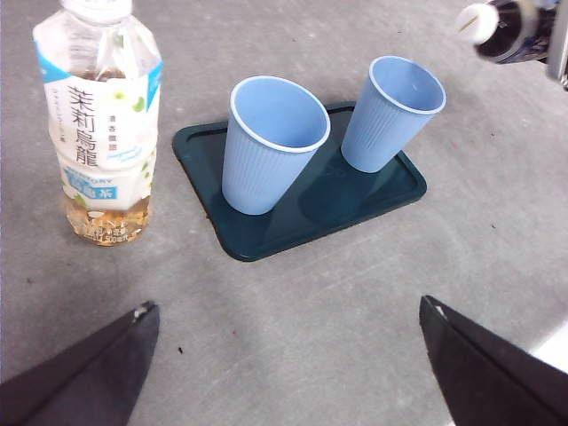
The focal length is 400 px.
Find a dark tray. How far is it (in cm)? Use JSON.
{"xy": [332, 197], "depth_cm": 43.6}
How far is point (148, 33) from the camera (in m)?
0.228
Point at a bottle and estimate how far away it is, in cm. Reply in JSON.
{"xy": [99, 59], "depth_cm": 20.6}
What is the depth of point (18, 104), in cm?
38.0
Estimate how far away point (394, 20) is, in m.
0.717
